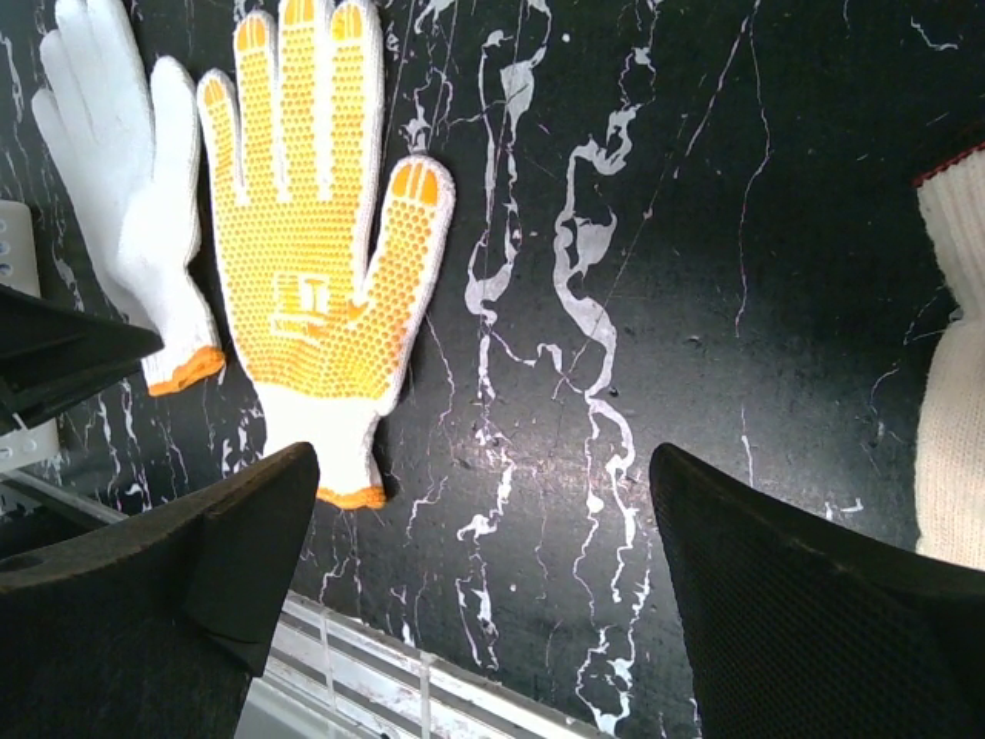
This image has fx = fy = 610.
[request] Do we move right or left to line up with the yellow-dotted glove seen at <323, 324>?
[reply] left
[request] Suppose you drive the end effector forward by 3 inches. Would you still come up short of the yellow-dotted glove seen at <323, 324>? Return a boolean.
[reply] True
